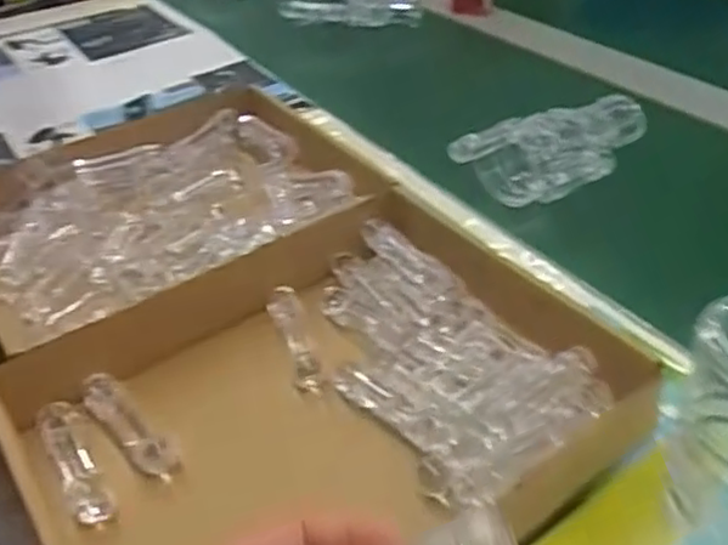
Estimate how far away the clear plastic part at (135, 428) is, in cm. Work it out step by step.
Edge pixels: (86, 377), (172, 479)
True size ≈ 8.4 cm
Size in the image = √((172 − 86)² + (479 − 377)²) = 133 px
Focal length ≈ 770 px
Distance = focal length × true size / size in the image = 770 × 8.4 / 133 = 48.6 cm
